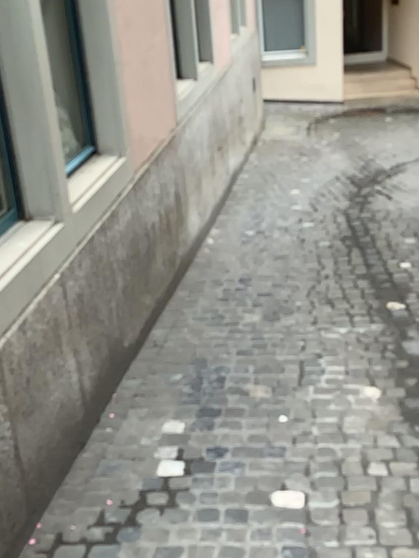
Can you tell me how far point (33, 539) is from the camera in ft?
8.57

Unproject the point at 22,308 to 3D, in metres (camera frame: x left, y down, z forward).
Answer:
(0.61, 0.10, 2.63)

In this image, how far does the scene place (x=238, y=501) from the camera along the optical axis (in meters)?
2.75

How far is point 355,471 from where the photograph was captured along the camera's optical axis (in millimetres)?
2895

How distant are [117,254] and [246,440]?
1115 mm

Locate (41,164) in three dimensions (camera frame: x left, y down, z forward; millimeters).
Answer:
(643, -440, 3042)

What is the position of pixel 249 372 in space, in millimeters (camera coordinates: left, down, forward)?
(-193, 445, 3789)

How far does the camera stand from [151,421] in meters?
3.36

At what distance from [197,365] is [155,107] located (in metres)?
1.67

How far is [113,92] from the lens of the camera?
397cm

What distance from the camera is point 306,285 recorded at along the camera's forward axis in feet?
16.0

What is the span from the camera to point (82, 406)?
328 centimetres

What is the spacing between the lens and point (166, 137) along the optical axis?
4.84m

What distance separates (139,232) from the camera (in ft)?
13.8
